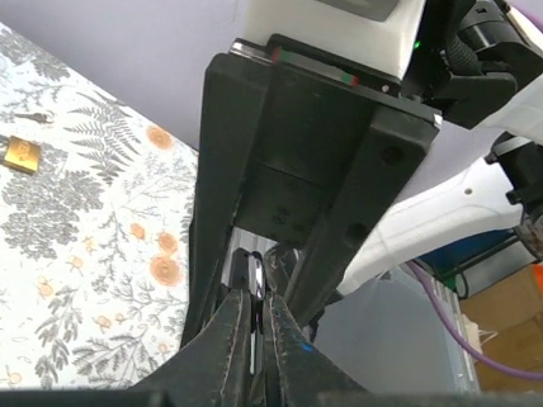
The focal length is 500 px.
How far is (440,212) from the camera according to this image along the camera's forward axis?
0.468 metres

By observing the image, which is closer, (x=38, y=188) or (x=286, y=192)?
(x=286, y=192)

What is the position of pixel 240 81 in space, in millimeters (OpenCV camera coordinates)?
(-10, -39, 162)

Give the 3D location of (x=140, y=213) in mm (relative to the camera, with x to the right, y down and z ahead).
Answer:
(-156, 13, 592)

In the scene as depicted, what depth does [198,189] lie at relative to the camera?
18.3cm

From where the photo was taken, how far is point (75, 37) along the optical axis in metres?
0.666

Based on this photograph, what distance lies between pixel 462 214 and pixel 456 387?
0.526m

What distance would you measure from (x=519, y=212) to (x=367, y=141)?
0.341 m

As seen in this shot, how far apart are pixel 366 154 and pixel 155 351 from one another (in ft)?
1.300

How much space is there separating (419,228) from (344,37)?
33.7cm

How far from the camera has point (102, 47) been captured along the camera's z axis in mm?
674

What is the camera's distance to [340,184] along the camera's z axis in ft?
0.589

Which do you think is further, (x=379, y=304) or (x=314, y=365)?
(x=379, y=304)

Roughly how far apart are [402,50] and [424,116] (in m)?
0.022

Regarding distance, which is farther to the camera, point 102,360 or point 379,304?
point 379,304

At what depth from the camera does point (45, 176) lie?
1.741 ft

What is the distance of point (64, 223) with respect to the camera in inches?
20.14

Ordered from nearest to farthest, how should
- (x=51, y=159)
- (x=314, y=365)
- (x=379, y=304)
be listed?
1. (x=314, y=365)
2. (x=51, y=159)
3. (x=379, y=304)

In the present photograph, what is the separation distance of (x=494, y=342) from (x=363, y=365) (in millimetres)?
1723

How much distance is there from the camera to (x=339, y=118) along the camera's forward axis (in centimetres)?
17.6

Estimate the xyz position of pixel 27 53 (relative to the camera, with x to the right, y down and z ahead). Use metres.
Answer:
(-0.302, -0.184, 0.620)

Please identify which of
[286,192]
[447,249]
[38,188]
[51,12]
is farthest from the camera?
[447,249]

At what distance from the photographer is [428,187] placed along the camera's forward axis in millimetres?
828
